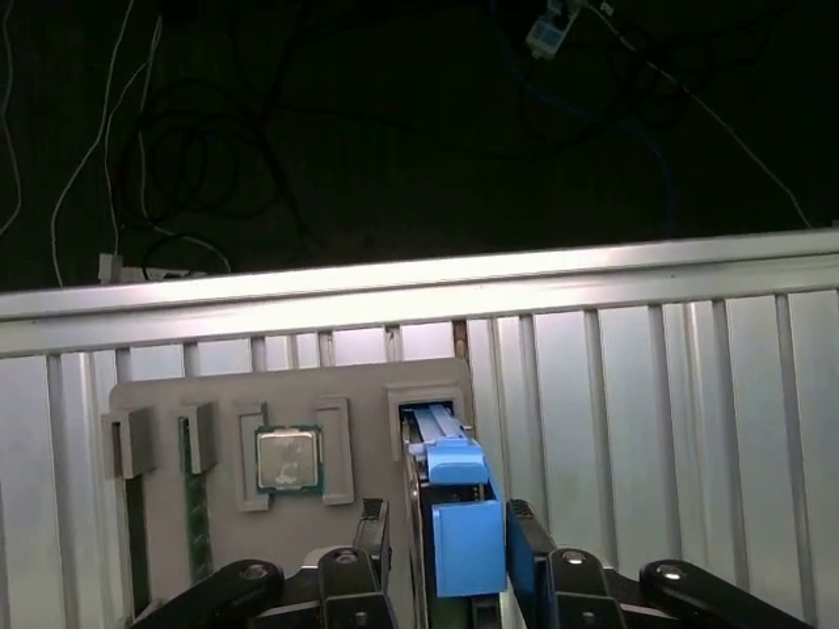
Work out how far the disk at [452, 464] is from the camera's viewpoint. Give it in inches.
Around 5.7in.
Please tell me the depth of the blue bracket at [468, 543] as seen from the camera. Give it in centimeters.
Around 14.7cm.
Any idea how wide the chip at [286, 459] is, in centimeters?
Around 3.6cm.
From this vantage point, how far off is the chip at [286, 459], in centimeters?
Around 28.2cm.
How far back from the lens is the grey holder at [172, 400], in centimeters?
Around 29.2cm.
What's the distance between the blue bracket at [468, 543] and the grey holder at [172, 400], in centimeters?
Around 21.3cm.
